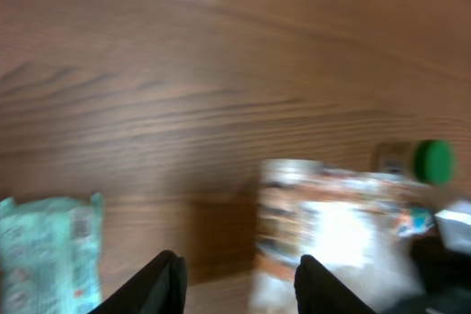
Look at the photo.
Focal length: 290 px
[request] Relative to the green-lidded jar, is the teal packet up or down in the image? Format: JSON
[reply] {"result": "down"}
[request] Relative to the green-lidded jar, which way is the teal packet in the photo: right or left? Format: JSON
[reply] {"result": "left"}
[request] To be at the green-lidded jar, must the teal packet go farther from the camera or closer to it? Format: JSON
[reply] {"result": "farther"}
